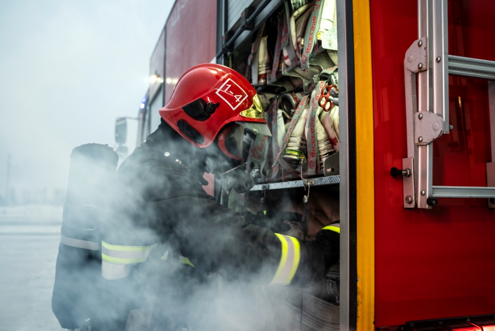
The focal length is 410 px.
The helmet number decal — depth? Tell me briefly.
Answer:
Depth: 4.3 feet.
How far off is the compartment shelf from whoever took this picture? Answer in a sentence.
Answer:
I'd say 4.2 feet.
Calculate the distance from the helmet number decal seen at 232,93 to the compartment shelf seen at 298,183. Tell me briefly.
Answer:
Around 1.2 feet, point to point.
